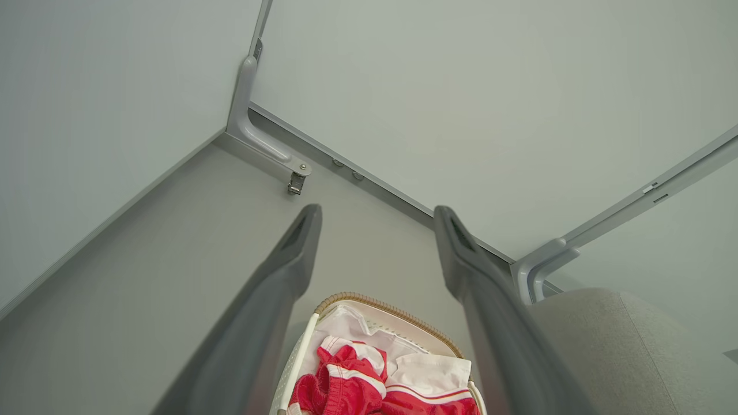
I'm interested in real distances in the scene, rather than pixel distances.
How far is the spot at pixel (492, 105) away from the spot at pixel (585, 91)? Approximately 7.1 inches.
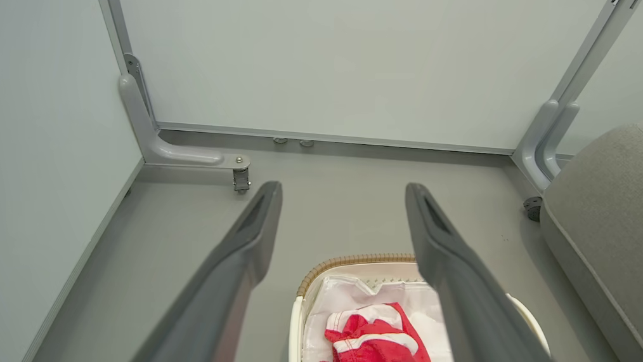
How far is the spot at pixel (397, 126) away from the spot at pixel (19, 223)? Approximately 27.3 inches.
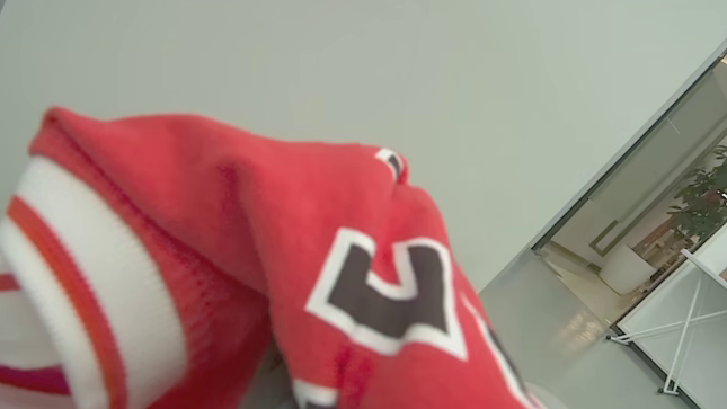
How far is the spot at pixel (198, 105) away from the spot at pixel (584, 392)? Approximately 105.3 inches.
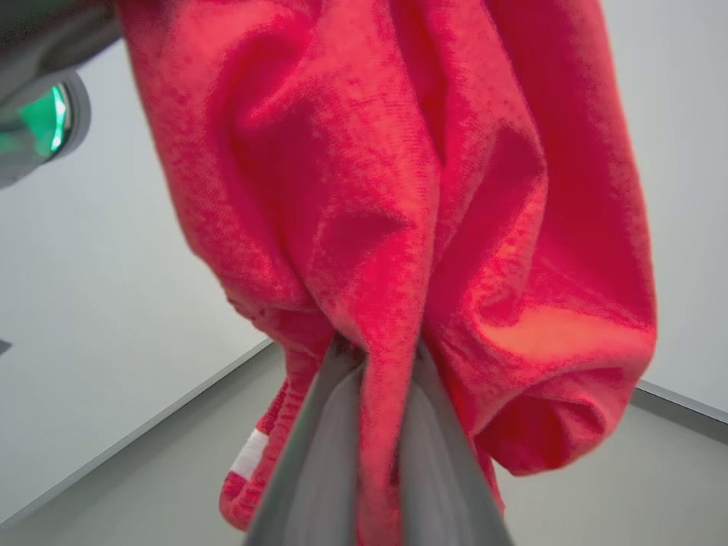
How far is the spot at pixel (83, 503) away from the spot at pixel (664, 281)? Approximately 36.2 inches.
